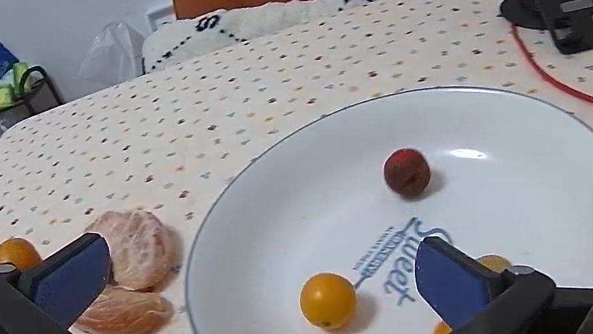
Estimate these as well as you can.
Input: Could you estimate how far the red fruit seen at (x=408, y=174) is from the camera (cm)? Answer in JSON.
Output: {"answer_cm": 26.1}
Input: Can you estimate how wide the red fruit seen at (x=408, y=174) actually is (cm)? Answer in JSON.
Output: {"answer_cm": 2.7}
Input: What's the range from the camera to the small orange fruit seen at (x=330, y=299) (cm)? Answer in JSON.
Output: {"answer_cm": 20.7}
